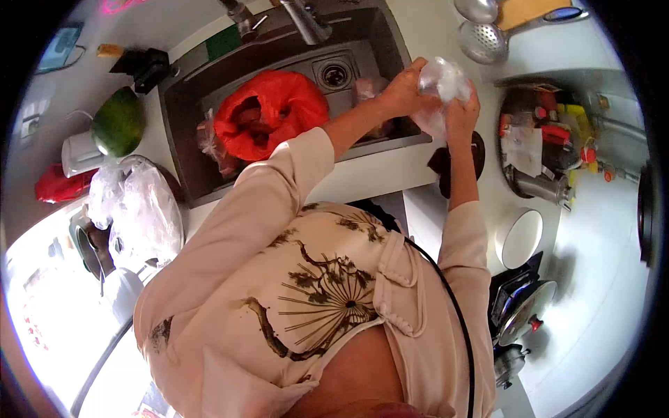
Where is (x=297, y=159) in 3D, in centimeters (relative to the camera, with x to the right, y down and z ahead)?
(-4.6, -7.5, 29.2)

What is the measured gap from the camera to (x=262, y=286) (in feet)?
0.48

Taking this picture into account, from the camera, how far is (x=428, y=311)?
0.623 feet

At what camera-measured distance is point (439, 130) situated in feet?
1.22

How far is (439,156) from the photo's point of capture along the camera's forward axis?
459 mm

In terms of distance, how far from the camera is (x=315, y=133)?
295 mm

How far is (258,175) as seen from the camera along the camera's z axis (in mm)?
258

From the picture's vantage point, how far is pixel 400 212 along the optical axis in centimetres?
130.6

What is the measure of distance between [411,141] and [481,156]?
7.29 inches

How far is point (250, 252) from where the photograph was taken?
0.551ft

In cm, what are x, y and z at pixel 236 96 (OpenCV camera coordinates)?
(-24.0, -29.9, 44.9)

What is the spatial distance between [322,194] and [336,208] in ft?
0.41

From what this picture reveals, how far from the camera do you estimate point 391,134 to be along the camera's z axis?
59.2cm

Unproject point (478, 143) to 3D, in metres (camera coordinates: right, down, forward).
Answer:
(0.358, -0.169, 0.404)

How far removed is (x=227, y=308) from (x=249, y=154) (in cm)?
45.5
